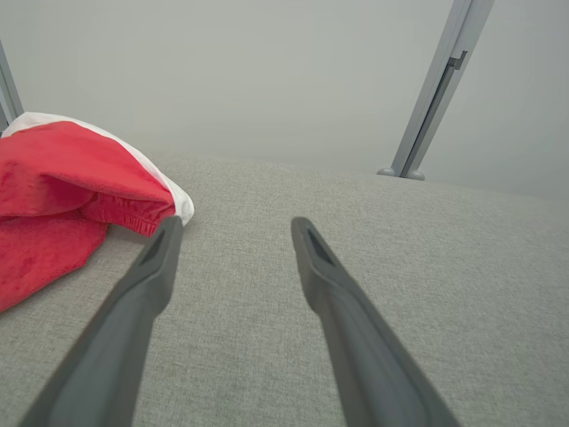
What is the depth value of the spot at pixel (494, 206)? 382 mm
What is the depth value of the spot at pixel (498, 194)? 414 mm
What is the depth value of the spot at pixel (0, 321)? 172 mm
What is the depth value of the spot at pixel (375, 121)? 649 mm
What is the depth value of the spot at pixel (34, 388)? 149 mm
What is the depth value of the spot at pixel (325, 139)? 679 mm
